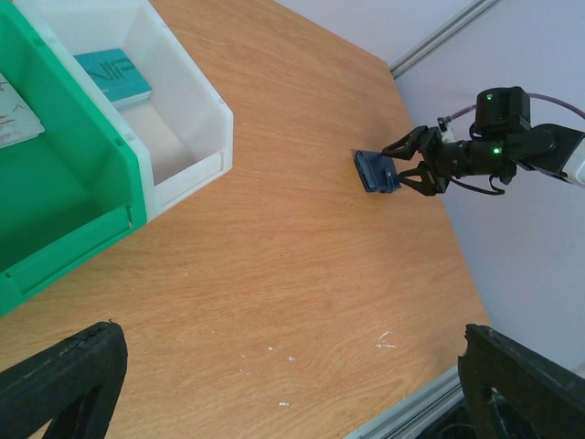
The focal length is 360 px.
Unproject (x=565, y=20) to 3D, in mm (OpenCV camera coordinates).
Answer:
(535, -381, 691)

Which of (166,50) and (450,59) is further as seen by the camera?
(450,59)

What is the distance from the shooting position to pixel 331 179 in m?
0.558

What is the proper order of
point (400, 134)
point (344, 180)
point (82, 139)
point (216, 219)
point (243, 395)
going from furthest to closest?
1. point (400, 134)
2. point (344, 180)
3. point (216, 219)
4. point (243, 395)
5. point (82, 139)

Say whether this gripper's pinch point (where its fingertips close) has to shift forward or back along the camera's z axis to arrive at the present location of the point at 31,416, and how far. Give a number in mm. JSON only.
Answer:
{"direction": "back", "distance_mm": 33}

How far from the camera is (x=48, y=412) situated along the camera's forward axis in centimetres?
6.7

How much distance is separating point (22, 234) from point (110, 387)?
236 millimetres

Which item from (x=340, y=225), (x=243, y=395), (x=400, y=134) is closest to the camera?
(x=243, y=395)

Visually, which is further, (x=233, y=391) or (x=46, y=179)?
(x=233, y=391)

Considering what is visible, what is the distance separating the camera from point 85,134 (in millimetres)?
269

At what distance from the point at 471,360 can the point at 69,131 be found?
30.4cm

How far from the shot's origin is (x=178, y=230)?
356mm

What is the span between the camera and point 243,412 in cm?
33.0

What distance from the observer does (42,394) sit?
0.065 meters

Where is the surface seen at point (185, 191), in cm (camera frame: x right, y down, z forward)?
(-9.9, -2.4, 33.8)

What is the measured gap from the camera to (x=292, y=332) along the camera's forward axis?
1.315ft

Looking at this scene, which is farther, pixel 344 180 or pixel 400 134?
pixel 400 134

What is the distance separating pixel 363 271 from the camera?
52.5cm

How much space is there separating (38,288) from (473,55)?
92.1cm

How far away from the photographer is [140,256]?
0.322 m

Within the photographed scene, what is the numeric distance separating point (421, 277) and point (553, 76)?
48.7cm

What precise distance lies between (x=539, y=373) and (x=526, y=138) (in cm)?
50.0

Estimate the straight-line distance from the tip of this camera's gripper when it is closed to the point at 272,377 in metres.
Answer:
0.298

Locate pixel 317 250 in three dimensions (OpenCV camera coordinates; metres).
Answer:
(0.037, 0.044, 0.477)

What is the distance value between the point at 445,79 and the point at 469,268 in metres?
0.452

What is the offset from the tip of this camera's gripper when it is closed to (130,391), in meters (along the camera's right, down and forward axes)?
(-0.125, 0.103, 0.182)

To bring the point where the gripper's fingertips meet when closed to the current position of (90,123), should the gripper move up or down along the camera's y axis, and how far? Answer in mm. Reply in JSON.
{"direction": "up", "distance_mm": 102}
